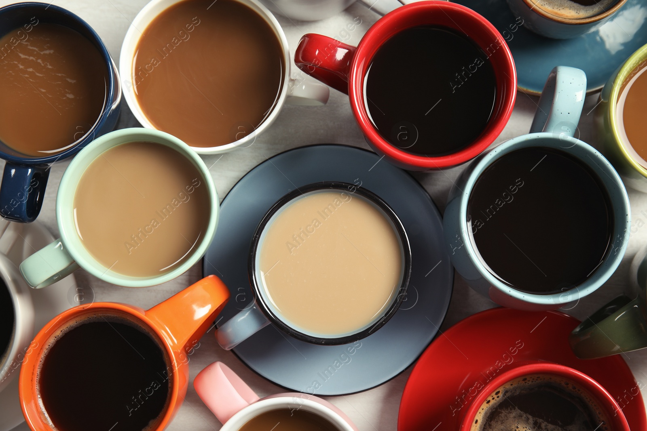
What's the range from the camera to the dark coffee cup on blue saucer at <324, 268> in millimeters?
345
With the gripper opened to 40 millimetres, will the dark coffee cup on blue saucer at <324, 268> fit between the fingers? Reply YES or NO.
NO
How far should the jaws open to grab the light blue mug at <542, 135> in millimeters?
87
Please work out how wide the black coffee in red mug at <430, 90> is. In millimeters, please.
72
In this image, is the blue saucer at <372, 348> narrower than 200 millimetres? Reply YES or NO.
YES
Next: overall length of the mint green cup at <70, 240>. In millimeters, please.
111
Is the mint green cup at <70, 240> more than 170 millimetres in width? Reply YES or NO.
NO
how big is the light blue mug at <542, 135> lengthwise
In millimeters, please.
124
